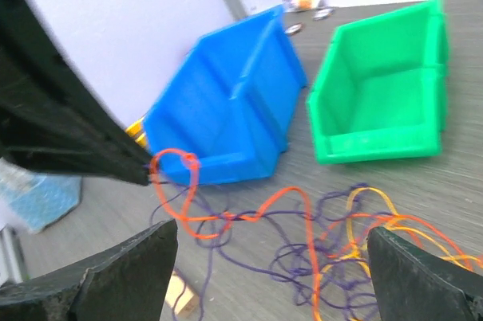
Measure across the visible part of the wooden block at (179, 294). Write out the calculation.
Real size ≈ 2.9 cm
Edge pixels: (168, 304), (189, 286)
Apparent size = √((189 − 168)² + (304 − 286)²) = 28 px
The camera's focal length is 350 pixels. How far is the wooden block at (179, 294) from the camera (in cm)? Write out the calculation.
Depth = focal length × real size / apparent size = 350 × 2.9 / 28 = 36.2 cm
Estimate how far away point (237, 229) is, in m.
0.400
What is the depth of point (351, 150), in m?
0.346
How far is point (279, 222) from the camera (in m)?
0.378
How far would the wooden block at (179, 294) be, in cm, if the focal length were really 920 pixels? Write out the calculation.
Depth = focal length × real size / apparent size = 920 × 2.9 / 28 = 95.3 cm
